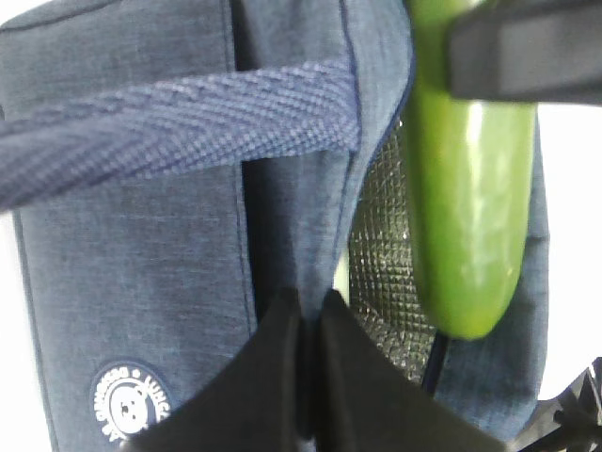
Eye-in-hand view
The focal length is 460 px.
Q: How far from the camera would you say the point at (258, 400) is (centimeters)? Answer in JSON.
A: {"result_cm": 6.8}
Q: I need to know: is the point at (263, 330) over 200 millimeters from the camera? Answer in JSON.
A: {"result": false}
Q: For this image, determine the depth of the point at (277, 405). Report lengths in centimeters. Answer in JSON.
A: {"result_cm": 6.8}
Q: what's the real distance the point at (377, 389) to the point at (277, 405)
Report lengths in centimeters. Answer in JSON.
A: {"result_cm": 1.7}
